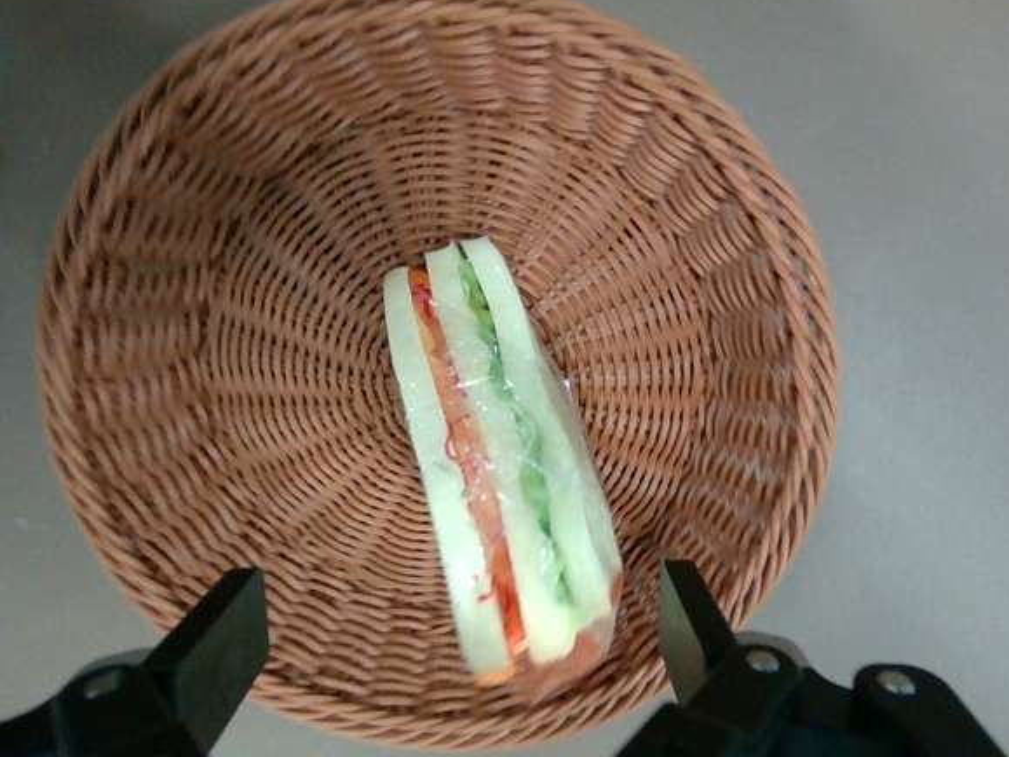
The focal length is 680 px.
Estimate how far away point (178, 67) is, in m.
0.220
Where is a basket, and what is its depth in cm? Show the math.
Pixel: (361, 124)
Edges: (40, 362), (837, 362)
Apparent span = 837 - 40 = 797 px
Real span: about 28.8 cm
Depth = focal length * real span / apparent span = 680 * 28.8 / 797 = 24.6 cm
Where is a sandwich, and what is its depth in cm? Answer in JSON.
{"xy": [520, 517], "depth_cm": 20.6}
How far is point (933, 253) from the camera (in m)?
0.294
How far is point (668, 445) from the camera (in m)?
0.292
